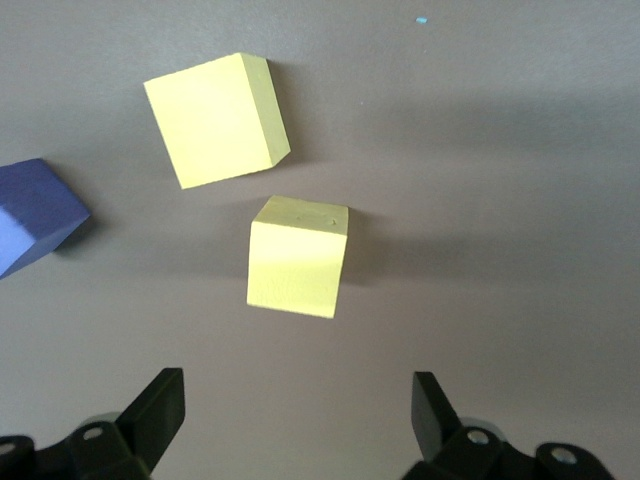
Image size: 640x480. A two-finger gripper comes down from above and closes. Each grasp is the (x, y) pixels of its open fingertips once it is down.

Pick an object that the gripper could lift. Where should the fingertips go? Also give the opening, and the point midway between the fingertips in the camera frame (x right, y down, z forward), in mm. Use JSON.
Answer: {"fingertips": [[245, 243], [358, 261]], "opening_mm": 81, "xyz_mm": [-15, 6, 275]}

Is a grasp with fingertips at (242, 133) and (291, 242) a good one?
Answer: No

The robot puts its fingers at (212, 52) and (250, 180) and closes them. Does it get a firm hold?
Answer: Yes

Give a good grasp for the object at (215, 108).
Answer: [[210, 51], [242, 182]]

